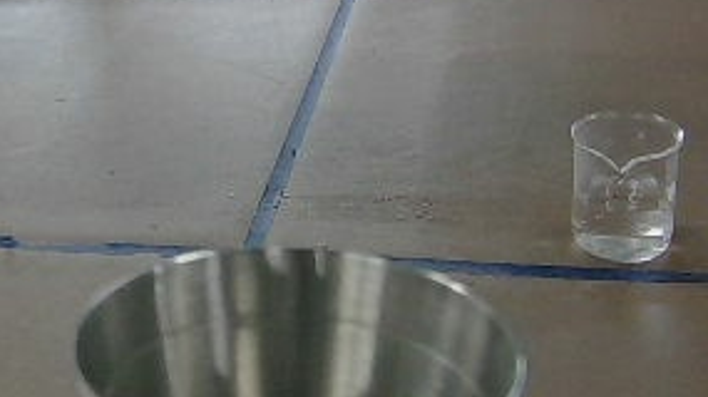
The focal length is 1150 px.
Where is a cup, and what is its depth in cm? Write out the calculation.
Location: (627, 219)
Edges: (575, 187), (674, 187)
Apparent size = 674 − 575 = 99 px
True size ≈ 4.4 cm
Depth = focal length × true size / apparent size = 1150 × 4.4 / 99 = 51.1 cm
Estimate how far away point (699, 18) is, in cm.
79.4
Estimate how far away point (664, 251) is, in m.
0.556
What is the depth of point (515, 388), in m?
0.195
